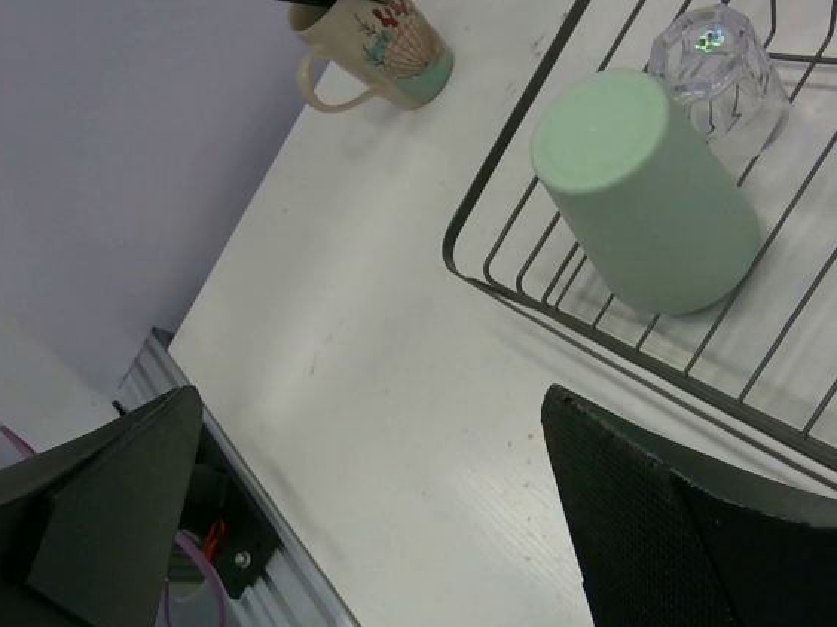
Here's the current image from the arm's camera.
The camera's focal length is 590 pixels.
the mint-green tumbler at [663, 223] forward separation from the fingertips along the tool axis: 4.6 in
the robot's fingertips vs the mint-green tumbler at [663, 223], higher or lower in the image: lower
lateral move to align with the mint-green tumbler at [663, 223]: 5.2 in right
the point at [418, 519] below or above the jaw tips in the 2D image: below
